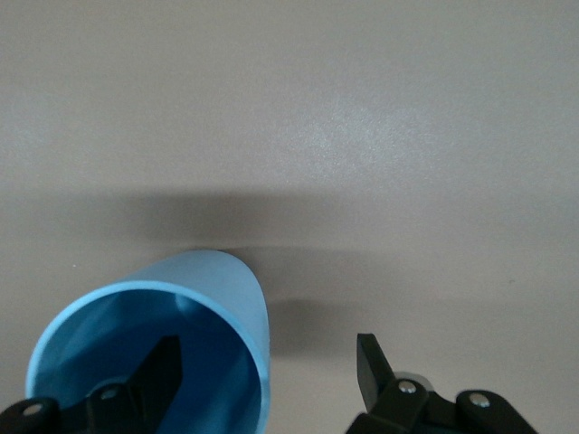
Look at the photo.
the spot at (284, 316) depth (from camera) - 8.4 inches
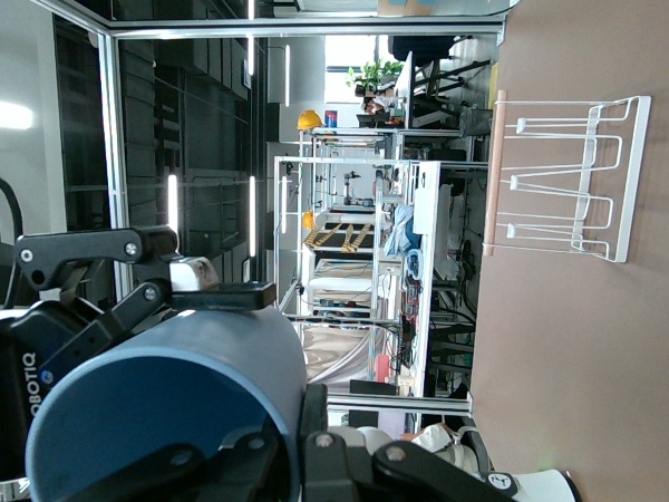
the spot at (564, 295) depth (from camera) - 31.6 inches
